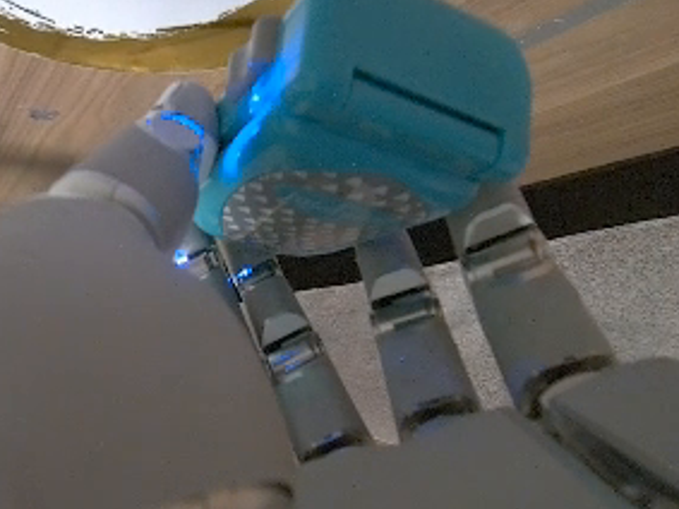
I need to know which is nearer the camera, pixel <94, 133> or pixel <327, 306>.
pixel <94, 133>
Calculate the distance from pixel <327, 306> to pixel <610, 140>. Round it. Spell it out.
thirty-four centimetres
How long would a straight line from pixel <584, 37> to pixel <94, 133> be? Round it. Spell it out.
thirty-three centimetres
